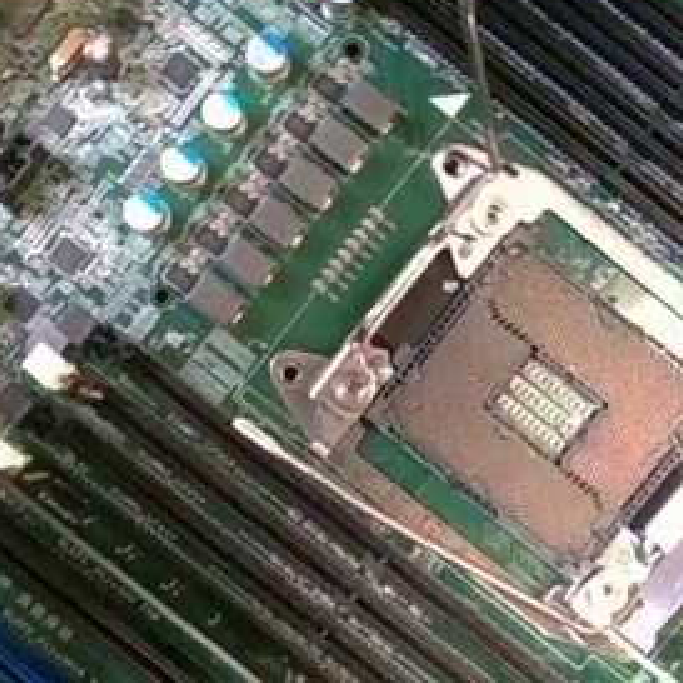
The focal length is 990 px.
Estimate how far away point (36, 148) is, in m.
0.205
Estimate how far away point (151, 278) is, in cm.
21.5
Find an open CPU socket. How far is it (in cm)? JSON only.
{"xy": [544, 379], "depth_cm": 21.1}
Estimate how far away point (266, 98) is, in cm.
21.1
